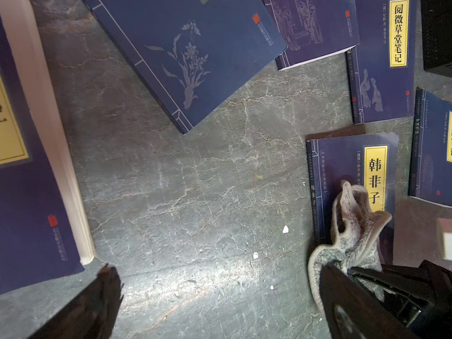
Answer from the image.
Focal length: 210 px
If this photo were mirrored left to right, would the part of the grey cloth at (359, 224) end up on the left half?
Yes.

If this photo were printed and then turned round through a half circle, which side would the yellow title label at (398, 6) be on, left or right?
Left.

If a depth map placed the yellow title label at (398, 6) at the distance where the book at (190, 27) really is, would the mapped distance for the yellow title label at (398, 6) be too low or too high?
Too low.

Which side of the book at (190, 27), right or left from the camera's view, is farther from the yellow title label at (398, 6) for a hand to reach in?
Left.

Should a planner that only sees the right half of the picture be able to grasp the grey cloth at (359, 224)?
Yes.

